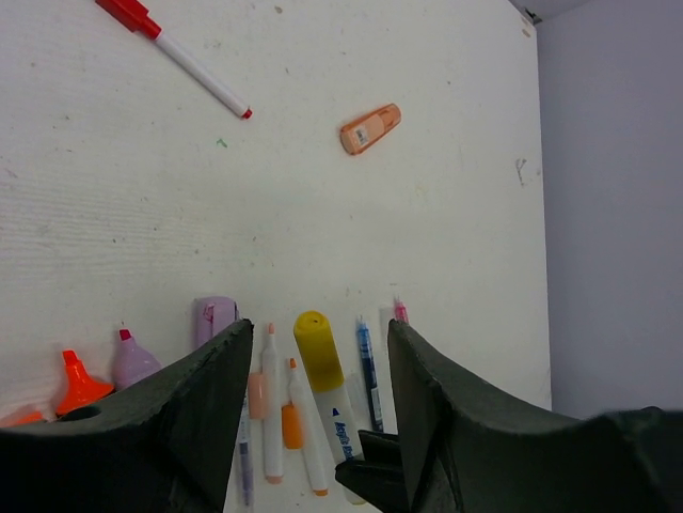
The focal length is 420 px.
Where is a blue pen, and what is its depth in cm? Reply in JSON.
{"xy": [361, 328], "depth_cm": 36.8}
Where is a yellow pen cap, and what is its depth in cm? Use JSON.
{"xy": [316, 346], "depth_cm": 14.0}
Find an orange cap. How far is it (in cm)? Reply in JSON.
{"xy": [86, 390], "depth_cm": 21.0}
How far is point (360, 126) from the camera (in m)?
0.362
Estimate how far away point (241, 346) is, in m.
0.133
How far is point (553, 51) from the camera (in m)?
0.735
